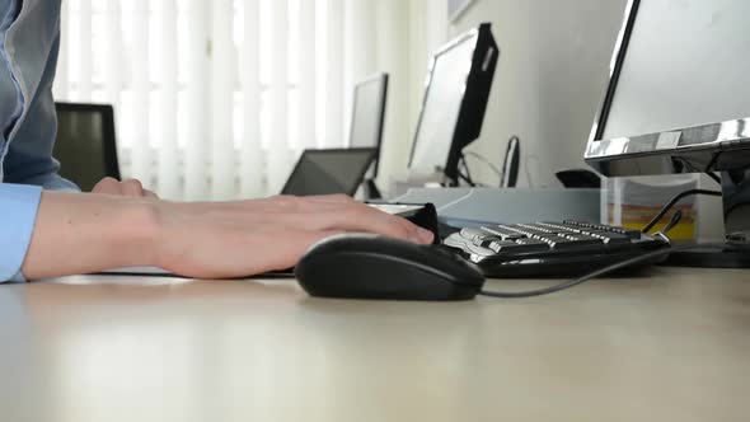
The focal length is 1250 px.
Input: dist the black keyboard located at (549, 247) to the second monitor located at (454, 103) in cm? Digits only.
Output: 130.8
Input: What's the camera's distance to the surface at (712, 102) in cm? Digits only.
Output: 106.9
Input: Say the depth of the black keyboard located at (549, 247). Report lengths in cm. Digits only.
Output: 94.7
Input: How far is the black computer mouse located at (385, 271) away from the surface at (679, 33) in cm? Digits only.
Output: 50.1
Input: Can you tell if the second monitor located at (454, 103) is more than 93 centimeters away from the camera? (Y/N)
Output: Y
Input: The surface at (231, 275) is less than 190 centimeters from camera, true? (Y/N)
Output: Y
Input: How far does the camera sit from the black computer mouse located at (385, 271) in cm? Digits only.
Output: 81.2
